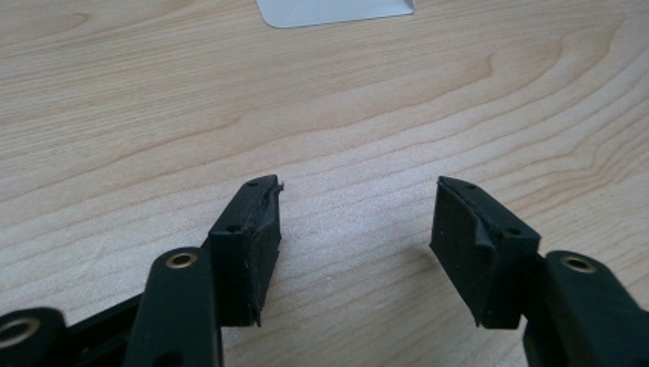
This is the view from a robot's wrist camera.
> Compute the depth of pixel (335,107) in camera coordinates. A rough figure will do.
0.14 m.
> From where this photo was taken, how far away is pixel (68,225)? A rough figure will do.
Roughly 0.11 m from the viewpoint.
> Which one is farther, camera-wise: pixel (576,16) or pixel (450,329)?
Pixel (576,16) lies farther out.
> Determine the distance from pixel (335,107) to pixel (124,291). A rough figure will do.
roughly 0.10 m
> What's the as-the-crow-flies distance from pixel (68,225) to pixel (576,16)? A rough figure will do.
0.28 m
> distance from camera to pixel (386,282)? A rough figure will do.
Around 0.10 m.
